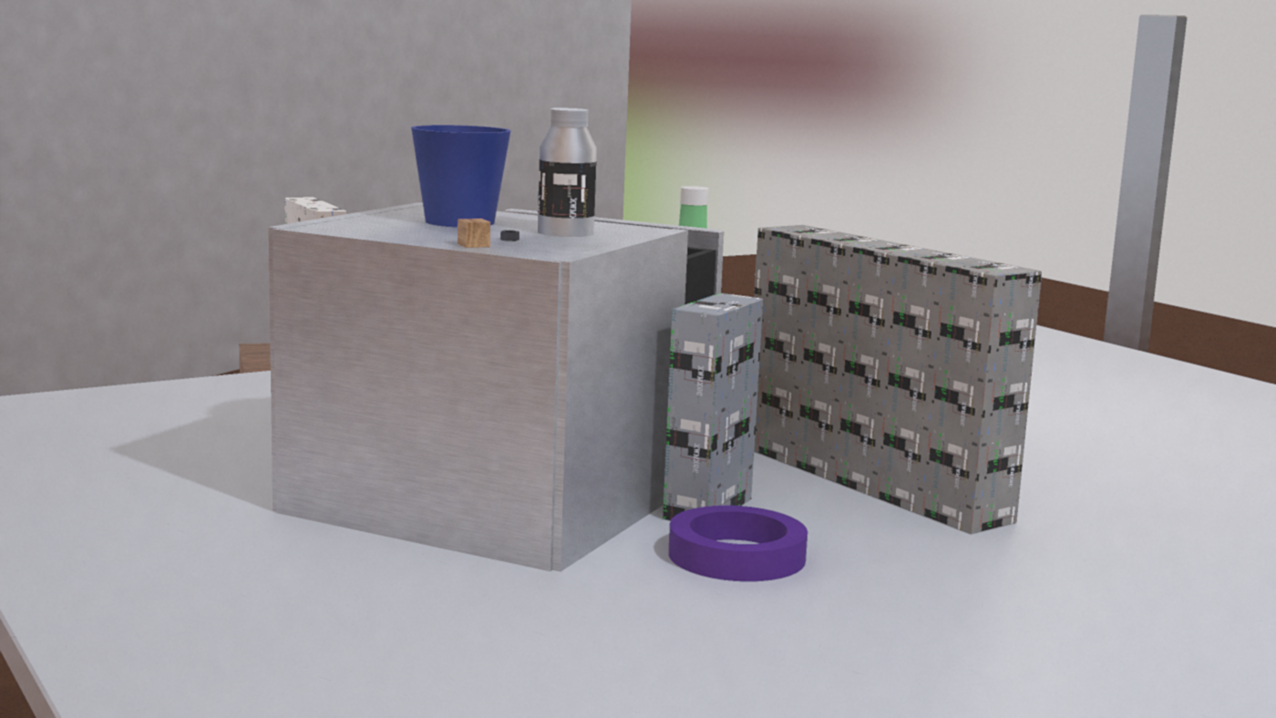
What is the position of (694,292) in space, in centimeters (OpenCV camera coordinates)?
(5.1, -6.0, 134.8)

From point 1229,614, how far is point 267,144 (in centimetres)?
381.3

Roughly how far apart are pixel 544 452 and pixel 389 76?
4.041 m

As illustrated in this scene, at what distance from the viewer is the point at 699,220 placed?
63.15 inches

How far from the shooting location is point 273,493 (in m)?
1.229

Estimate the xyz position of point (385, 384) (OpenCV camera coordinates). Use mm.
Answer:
(-194, 19, 1156)

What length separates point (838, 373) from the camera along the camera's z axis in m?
1.350

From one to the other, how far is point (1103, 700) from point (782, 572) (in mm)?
266

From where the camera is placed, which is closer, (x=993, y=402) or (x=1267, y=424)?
(x=993, y=402)

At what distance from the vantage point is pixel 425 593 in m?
1.070

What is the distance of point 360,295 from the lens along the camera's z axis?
3.775 ft

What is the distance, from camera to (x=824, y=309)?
4.450ft

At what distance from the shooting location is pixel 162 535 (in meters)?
1.165

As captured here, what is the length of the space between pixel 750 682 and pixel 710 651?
51 mm

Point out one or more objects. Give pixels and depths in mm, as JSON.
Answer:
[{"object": "block", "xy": [474, 233], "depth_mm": 1119}, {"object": "box", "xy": [712, 403], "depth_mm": 1208}]

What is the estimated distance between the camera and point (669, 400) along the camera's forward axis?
1226 mm

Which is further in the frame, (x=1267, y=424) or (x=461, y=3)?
(x=461, y=3)

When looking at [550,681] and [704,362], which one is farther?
[704,362]
